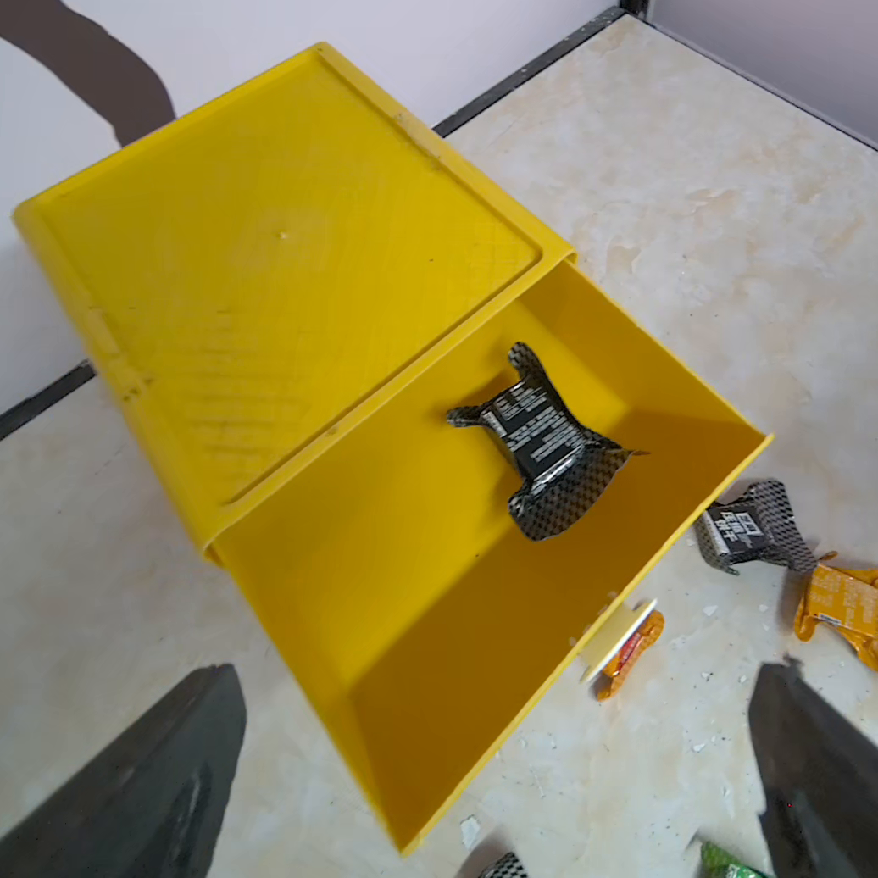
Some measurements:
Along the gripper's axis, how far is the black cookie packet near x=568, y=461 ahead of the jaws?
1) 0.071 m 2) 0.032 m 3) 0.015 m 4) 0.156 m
4

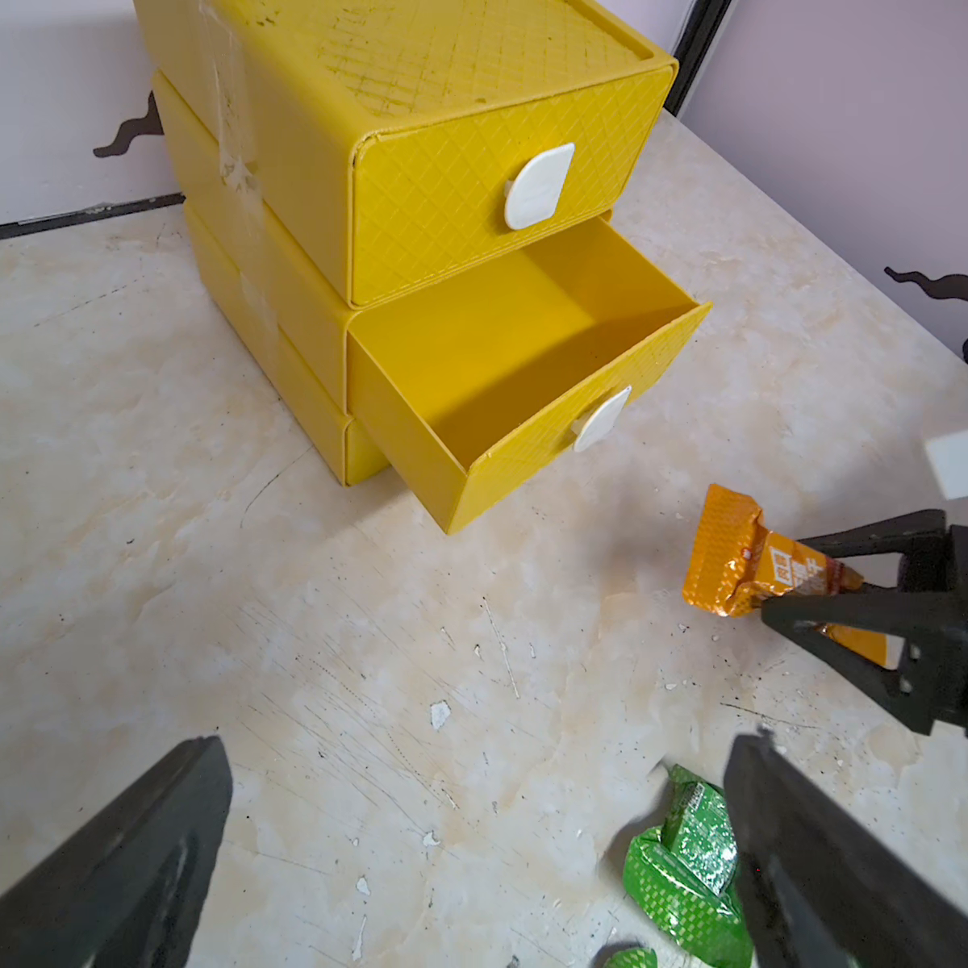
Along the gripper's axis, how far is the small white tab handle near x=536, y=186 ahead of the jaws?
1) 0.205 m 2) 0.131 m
1

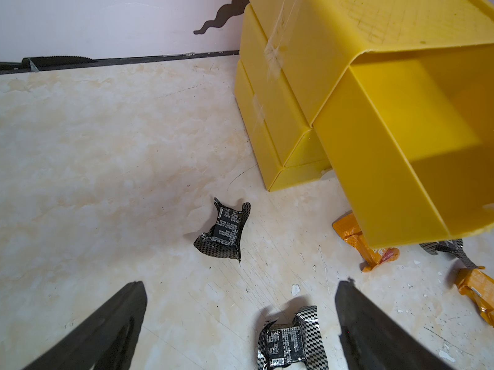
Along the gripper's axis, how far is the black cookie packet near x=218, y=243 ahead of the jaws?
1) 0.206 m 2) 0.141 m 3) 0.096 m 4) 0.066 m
2

